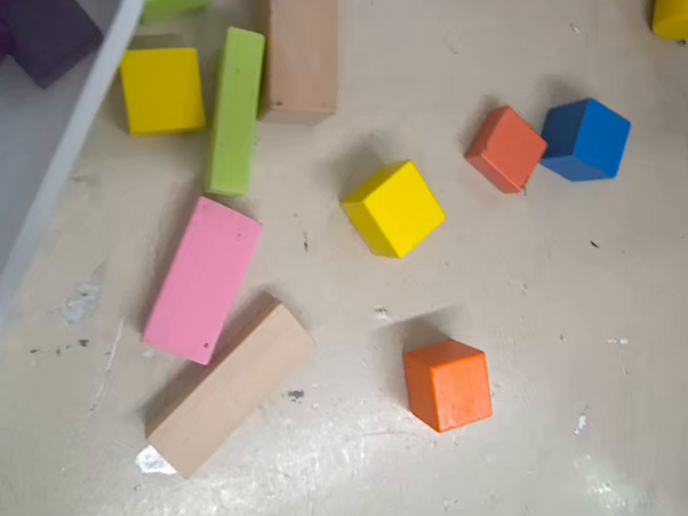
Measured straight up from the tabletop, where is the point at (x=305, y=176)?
about 0 mm
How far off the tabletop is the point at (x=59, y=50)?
about 17 mm
